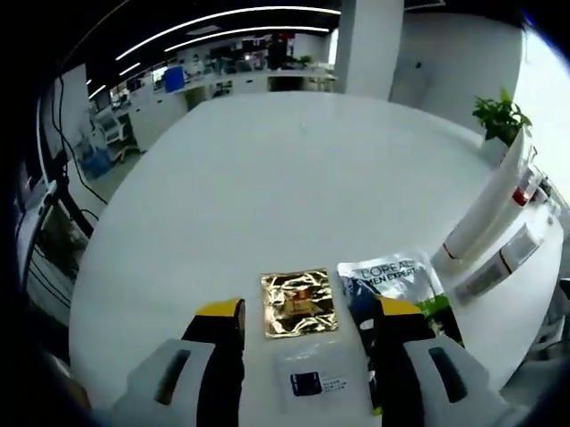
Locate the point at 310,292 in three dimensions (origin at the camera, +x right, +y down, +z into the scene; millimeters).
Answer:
(23, 73, 165)

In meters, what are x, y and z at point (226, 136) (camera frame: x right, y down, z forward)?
(-0.141, -0.181, 0.408)

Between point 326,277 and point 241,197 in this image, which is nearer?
point 326,277

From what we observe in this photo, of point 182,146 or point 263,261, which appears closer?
point 263,261

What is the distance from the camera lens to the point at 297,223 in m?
0.223

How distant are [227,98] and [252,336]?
3.165 ft

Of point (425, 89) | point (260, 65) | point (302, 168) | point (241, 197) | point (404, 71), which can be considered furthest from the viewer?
point (260, 65)

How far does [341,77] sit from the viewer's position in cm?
200.7

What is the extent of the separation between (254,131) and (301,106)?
0.265 metres

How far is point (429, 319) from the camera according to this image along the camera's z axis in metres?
0.124

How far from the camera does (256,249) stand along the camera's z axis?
19.9 centimetres

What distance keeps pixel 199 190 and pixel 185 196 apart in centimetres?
2.4

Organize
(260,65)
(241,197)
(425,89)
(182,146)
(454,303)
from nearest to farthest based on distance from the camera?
(454,303) → (241,197) → (182,146) → (425,89) → (260,65)

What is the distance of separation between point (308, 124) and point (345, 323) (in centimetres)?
44.6

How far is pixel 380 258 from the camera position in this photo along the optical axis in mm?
185

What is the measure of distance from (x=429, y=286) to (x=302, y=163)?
10.37 inches

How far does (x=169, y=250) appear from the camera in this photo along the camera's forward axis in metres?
0.199

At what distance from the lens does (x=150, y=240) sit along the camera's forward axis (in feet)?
0.682

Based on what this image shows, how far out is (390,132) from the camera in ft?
1.483

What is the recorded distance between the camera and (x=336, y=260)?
0.187 meters

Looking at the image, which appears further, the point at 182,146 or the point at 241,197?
the point at 182,146

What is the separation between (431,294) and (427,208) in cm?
14.8

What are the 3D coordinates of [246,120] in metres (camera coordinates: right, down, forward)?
(-0.115, -0.264, 0.487)
